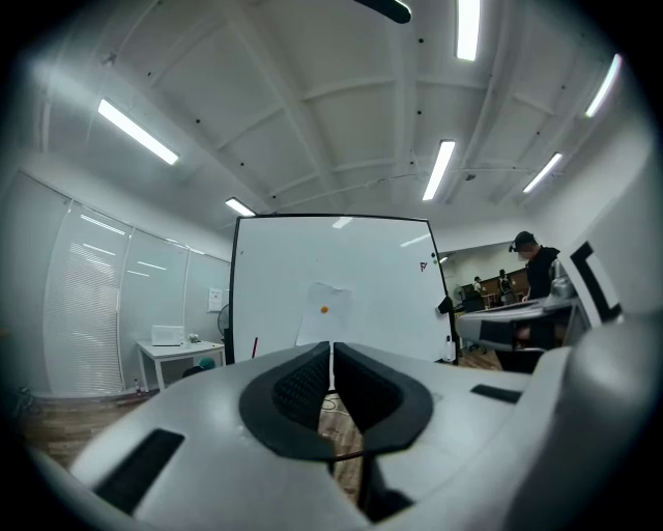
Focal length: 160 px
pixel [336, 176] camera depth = 10.7 ft
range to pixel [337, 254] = 2.7 ft
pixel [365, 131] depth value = 7.3 ft
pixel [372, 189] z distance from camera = 11.9 ft
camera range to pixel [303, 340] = 2.2 ft
